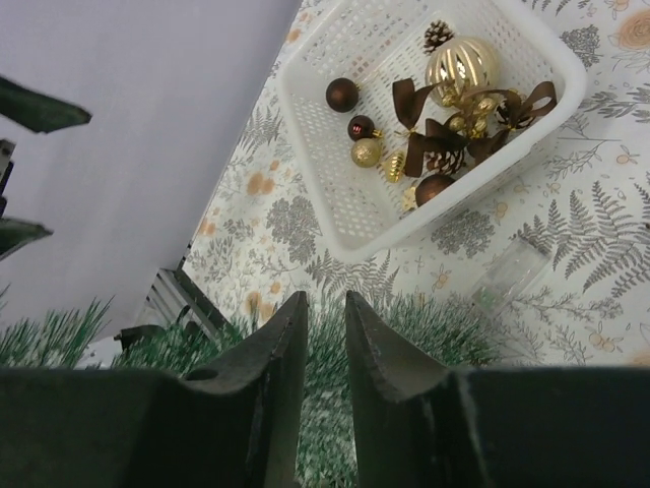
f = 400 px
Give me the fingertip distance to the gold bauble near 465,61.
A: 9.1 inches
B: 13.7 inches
B
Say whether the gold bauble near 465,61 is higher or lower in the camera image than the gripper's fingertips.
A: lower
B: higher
B
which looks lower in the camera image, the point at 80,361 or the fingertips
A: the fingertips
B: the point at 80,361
B
